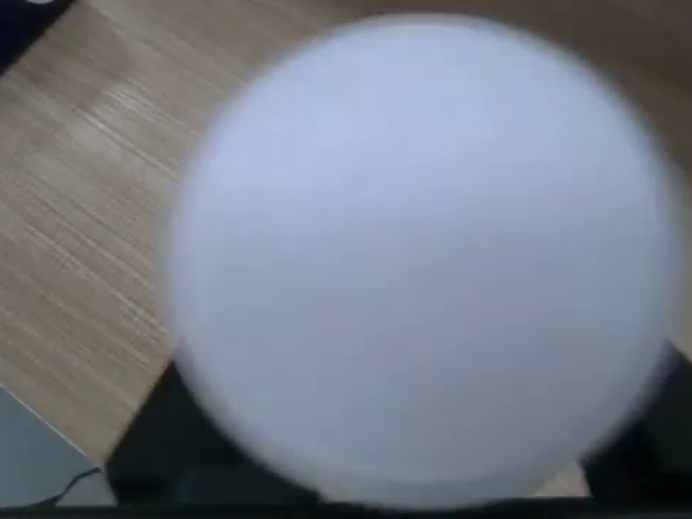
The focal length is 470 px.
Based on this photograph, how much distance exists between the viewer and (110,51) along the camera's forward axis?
0.986 feet

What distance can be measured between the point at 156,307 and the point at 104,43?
183 mm

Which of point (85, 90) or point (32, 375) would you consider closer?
point (32, 375)

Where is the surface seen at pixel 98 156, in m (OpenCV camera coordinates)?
(-0.143, -0.060, 0.275)

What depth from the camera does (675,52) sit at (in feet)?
0.91

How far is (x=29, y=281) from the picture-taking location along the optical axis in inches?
9.92

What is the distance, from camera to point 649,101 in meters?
0.27

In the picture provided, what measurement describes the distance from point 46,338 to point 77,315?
1.8 cm

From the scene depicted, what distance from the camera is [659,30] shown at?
11.11 inches

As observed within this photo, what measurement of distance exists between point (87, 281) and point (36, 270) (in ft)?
0.10

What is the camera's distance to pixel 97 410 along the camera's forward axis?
22.8cm

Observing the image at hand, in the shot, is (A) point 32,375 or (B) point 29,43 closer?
(A) point 32,375

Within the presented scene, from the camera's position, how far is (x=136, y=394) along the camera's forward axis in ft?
0.75

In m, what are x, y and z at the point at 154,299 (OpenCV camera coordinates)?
(-0.098, 0.020, 0.244)

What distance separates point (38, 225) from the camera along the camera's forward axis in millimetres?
263

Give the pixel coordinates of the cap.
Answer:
[423, 260]

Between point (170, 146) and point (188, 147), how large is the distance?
0.01 meters
